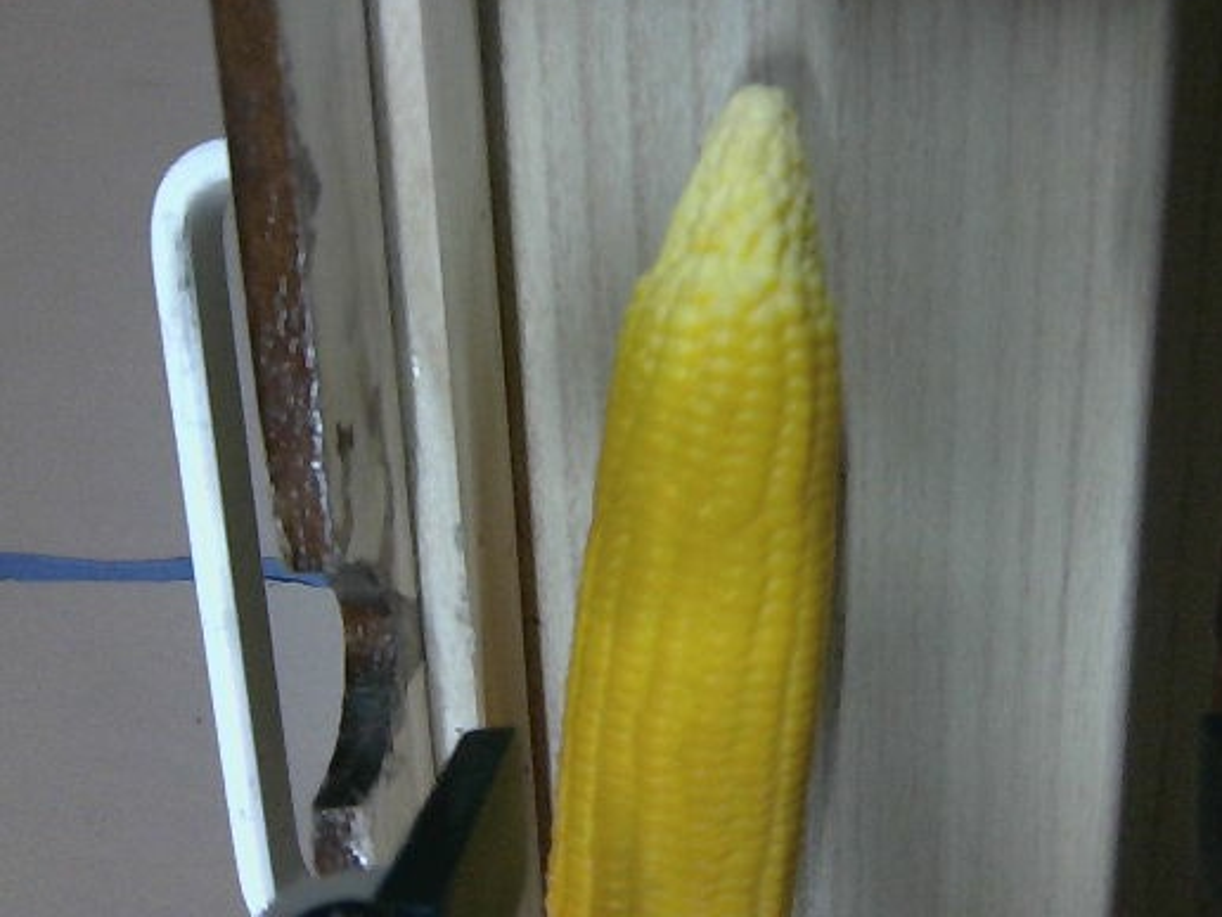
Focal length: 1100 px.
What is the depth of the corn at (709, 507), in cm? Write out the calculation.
Actual size ≈ 4.7 cm
Edge pixels: (595, 493), (840, 524)
Size in the image = √((840 − 595)² + (524 − 493)²) = 247 px
Distance = focal length × actual size / size in the image = 1100 × 4.7 / 247 = 20.9 cm
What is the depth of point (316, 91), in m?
0.165
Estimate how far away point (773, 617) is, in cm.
19.7
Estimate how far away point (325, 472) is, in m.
0.175
